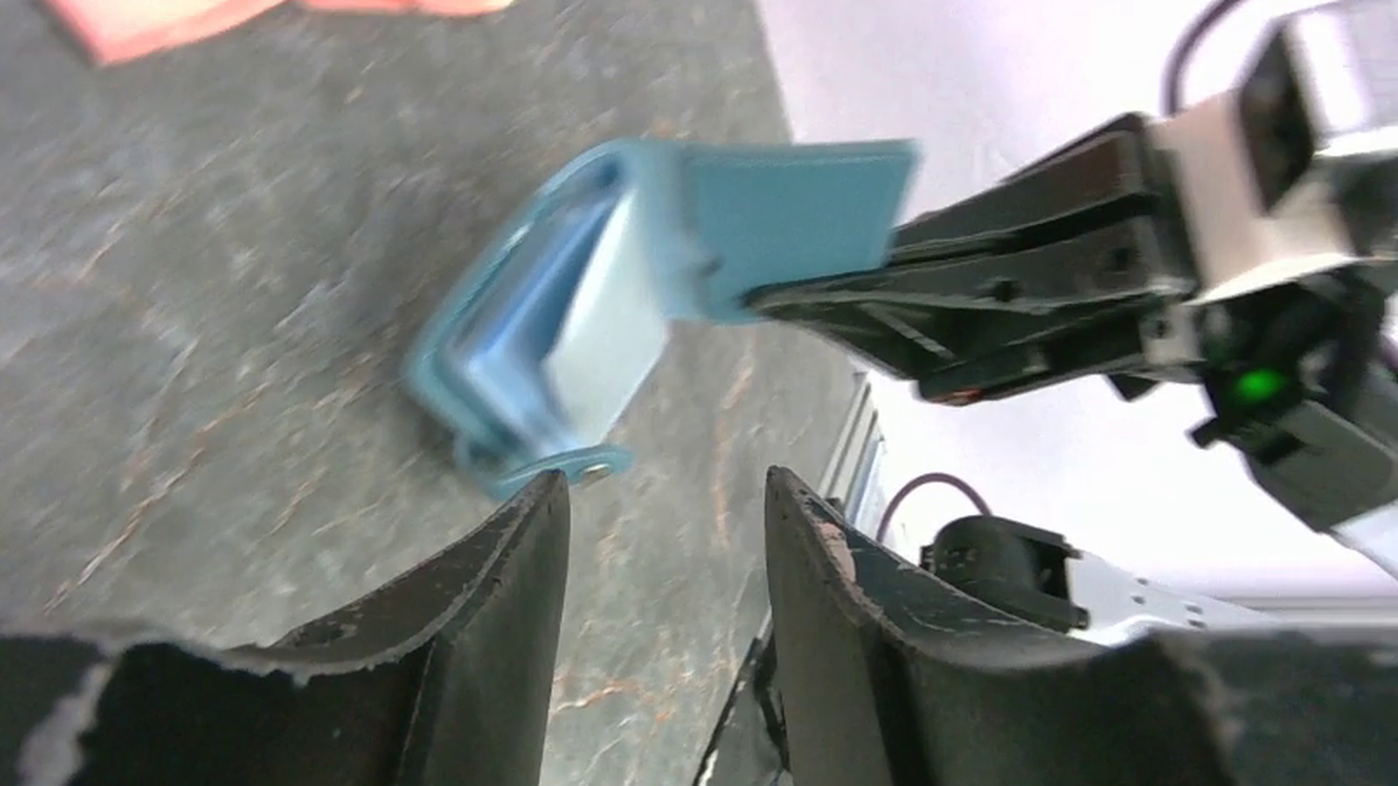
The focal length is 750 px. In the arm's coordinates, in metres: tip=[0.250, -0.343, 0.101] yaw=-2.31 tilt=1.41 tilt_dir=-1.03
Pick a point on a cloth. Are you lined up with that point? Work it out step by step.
Cloth: at (134, 16)
Spot straight below the gripper: (345, 529)
Gap right in the image ≈ -0.079 m
Gap up in the image ≈ 0.096 m
Image right, in the arm's axes = (cos(yaw), sin(yaw)) = (cos(-2.31), sin(-2.31)) = (-0.674, -0.739)
Image up, in the arm's axes = (-sin(yaw), cos(yaw)) = (0.739, -0.674)
Move = gap right × image right + gap up × image up = -0.079 × (-0.674, -0.739) + 0.096 × (0.739, -0.674) = (0.124, -0.006) m
Target = tip + move = (0.250, -0.343) + (0.124, -0.006) = (0.374, -0.349) m
Distance to move = √(0.124² + (-0.006)²) = 0.124 m
Lined up (within 0.02 m)? 0.124 ≥ 0.02, so no
